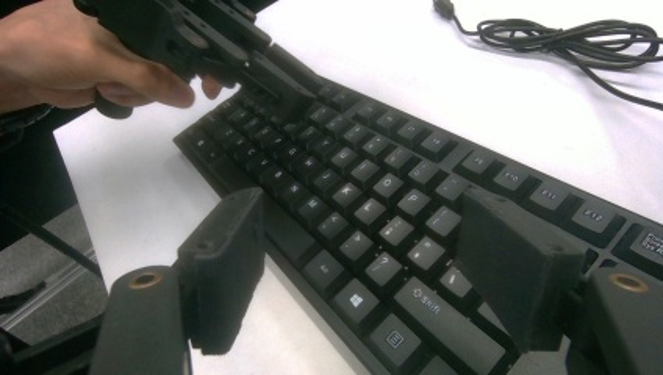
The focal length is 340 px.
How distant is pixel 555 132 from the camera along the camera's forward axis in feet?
0.691

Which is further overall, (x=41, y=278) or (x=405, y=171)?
(x=41, y=278)

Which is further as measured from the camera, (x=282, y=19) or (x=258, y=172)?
(x=282, y=19)

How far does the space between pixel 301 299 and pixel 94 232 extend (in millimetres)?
191

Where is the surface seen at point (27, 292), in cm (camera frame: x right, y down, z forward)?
(-98.4, 34.2, 109.4)

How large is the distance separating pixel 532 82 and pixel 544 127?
0.162ft

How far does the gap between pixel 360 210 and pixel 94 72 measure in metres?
0.185

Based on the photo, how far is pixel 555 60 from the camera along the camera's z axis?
0.833 ft

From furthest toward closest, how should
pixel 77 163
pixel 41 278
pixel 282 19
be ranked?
1. pixel 41 278
2. pixel 282 19
3. pixel 77 163

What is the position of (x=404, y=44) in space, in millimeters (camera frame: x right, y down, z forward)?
(70, -137, 324)

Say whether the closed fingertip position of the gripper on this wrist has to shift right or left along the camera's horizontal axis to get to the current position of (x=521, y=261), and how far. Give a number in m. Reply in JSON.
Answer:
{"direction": "right", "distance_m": 0.032}

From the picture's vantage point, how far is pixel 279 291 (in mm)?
190

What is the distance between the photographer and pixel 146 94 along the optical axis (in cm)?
22.2

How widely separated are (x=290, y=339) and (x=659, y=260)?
16.0cm

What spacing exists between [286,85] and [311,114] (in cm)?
6.3

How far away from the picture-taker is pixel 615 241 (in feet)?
0.464

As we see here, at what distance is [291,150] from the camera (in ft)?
0.767

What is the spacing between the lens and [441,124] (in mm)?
242

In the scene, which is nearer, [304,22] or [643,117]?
[643,117]

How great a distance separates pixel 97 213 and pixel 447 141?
0.915 ft

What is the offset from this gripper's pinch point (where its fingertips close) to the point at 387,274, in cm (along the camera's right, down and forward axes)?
(1.7, 3.4, 4.6)

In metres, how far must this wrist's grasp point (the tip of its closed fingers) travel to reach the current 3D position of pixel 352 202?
0.079

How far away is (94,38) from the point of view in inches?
8.02

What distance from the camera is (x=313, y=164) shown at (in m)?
0.218

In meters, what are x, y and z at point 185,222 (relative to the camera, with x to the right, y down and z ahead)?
(-0.106, 0.026, 0.247)

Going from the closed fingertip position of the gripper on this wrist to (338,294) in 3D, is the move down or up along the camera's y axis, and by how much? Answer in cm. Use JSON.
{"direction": "down", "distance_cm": 4.4}

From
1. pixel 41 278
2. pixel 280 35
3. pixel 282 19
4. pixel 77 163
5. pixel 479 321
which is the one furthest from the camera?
pixel 41 278
